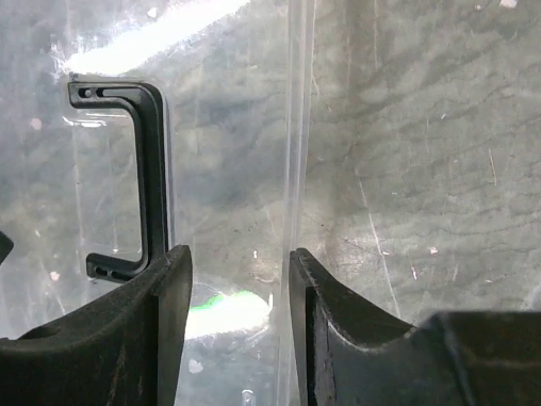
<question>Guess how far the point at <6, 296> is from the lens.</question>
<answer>11.2 in.</answer>
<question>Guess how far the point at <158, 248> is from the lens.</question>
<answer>6.1 in.</answer>
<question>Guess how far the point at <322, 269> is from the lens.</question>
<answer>4.6 in.</answer>
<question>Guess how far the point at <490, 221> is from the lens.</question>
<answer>6.0 in.</answer>
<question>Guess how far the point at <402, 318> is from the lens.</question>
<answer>6.9 in.</answer>
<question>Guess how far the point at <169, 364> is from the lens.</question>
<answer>4.3 in.</answer>
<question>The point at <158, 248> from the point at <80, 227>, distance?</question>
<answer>4.1 in.</answer>
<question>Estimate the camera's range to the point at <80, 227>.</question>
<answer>9.2 in.</answer>
